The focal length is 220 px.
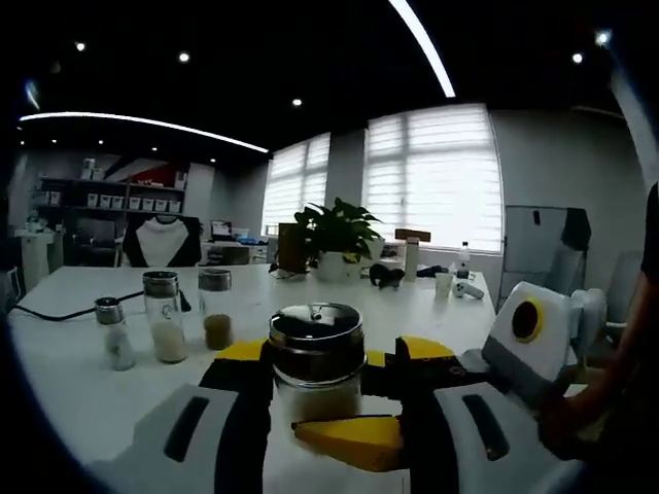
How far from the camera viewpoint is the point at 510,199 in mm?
1609

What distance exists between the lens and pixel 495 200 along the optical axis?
175.1 cm

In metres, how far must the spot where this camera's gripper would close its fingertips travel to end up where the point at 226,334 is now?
0.249

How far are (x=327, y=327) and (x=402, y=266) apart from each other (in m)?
1.069

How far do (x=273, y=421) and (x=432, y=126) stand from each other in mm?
2872

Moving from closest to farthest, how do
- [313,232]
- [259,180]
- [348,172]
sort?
[313,232] < [348,172] < [259,180]

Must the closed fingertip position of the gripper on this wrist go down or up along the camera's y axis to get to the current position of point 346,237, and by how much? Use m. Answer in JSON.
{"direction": "up", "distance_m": 0.082}

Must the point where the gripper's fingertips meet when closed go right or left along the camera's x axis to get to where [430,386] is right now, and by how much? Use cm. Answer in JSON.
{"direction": "right", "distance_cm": 3.4}

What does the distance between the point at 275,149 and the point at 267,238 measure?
5.976 feet

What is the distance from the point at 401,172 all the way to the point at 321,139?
5.196ft

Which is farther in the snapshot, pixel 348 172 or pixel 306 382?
pixel 348 172

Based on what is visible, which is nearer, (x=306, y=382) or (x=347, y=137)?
(x=306, y=382)

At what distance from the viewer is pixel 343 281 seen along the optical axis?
35.90 inches

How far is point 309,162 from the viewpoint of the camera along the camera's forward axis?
346.5 centimetres

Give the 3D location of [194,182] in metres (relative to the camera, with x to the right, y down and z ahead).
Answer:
(-3.279, -1.426, 4.073)

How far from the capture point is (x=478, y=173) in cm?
186.8

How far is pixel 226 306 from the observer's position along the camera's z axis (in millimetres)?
287

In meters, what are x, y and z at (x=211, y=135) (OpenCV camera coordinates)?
(-2.105, -1.843, 2.878)

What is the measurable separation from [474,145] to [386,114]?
1270mm

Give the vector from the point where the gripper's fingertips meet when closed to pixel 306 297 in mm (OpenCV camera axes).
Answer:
(-90, 114, 524)

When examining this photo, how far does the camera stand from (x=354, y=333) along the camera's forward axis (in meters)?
0.093

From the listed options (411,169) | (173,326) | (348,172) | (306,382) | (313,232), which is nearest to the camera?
(306,382)

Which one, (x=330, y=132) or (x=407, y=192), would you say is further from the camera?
(x=330, y=132)

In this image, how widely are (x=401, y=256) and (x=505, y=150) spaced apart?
1647 millimetres

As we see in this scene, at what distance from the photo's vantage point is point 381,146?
2635 millimetres

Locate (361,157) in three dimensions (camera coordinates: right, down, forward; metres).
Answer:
(0.346, -1.171, 2.759)

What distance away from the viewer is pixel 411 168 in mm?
2382
